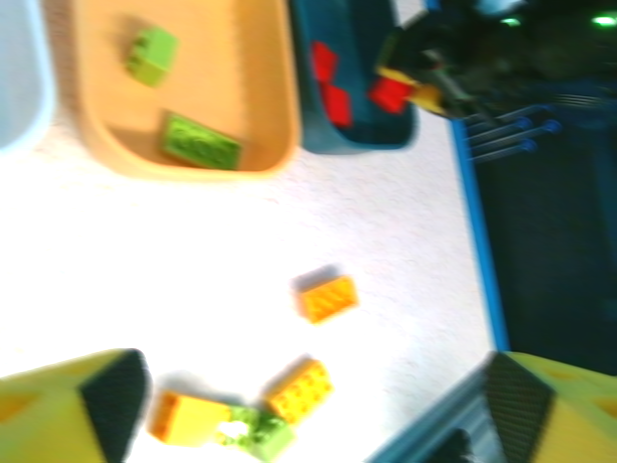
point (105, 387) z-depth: 3.0 inches.
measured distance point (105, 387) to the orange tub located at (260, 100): 12.4 inches.
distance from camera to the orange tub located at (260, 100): 13.9 inches.
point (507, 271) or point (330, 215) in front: Point (330, 215).
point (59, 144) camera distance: 10.5 inches.
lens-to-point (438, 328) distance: 21.1 inches.
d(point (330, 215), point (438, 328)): 9.6 inches.
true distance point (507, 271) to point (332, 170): 16.4 inches.
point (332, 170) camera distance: 17.4 inches.
